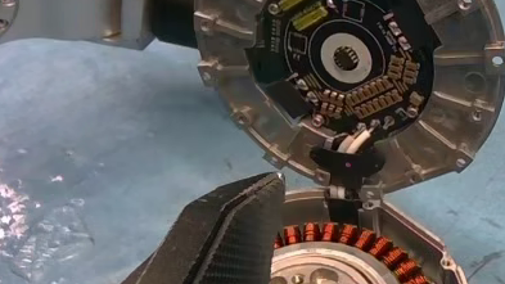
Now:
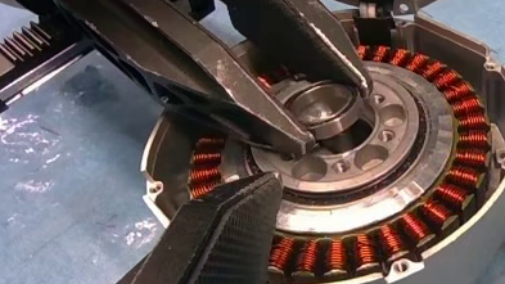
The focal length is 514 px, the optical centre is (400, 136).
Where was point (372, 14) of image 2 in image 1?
[341, 196]
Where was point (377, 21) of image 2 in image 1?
[345, 202]
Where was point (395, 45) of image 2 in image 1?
[361, 224]
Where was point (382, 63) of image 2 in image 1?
[348, 246]
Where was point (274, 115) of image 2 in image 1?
out of view
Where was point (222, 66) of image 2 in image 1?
hidden
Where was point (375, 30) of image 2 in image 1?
[344, 208]
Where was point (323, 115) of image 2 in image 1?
out of view
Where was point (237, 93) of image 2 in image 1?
out of view
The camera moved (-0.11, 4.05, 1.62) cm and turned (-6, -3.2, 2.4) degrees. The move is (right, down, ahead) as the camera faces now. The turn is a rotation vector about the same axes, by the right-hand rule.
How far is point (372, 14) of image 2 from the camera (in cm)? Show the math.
Same point in image 1: (341, 196)
Lens distortion: small
With the camera's turn undone = (341, 196) rotated by (6, 3.2, -2.4) degrees = (372, 144)
Disparity in y = 144 - 14 = 130 px
Pixels from centre = 144 - 136 = 8 px
Depth = (focal length * move down - pixels from centre * move ahead) / disparity = (514 * 4.05 - 8 * 1.62) / 130 = (2081.7 - 12.96) / 130 = 2068.74 / 130 = 15.9 cm
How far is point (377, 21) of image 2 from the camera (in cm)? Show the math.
Same point in image 1: (345, 202)
Lens distortion: small
With the camera's turn undone = (345, 202) rotated by (6, 3.2, -2.4) degrees = (376, 149)
Disparity in y = 149 - 21 = 128 px
Pixels from centre = 149 - 136 = 13 px
Depth = (focal length * move down - pixels from centre * move ahead) / disparity = (514 * 4.05 - 13 * 1.62) / 128 = (2081.7 - 21.06) / 128 = 2060.64 / 128 = 16.1 cm
